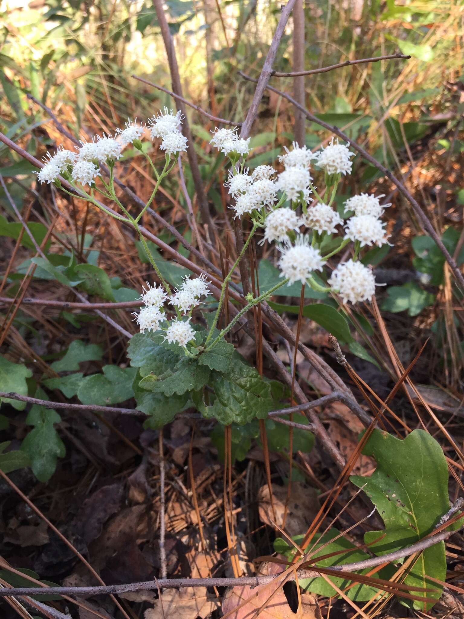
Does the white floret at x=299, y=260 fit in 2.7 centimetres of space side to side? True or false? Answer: true
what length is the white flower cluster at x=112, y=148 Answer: The maximum extent of the white flower cluster at x=112, y=148 is roughly 4.3 centimetres.
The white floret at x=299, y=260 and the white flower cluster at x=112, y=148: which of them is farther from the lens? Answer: Of the white floret at x=299, y=260 and the white flower cluster at x=112, y=148, the one farther from the camera is the white flower cluster.
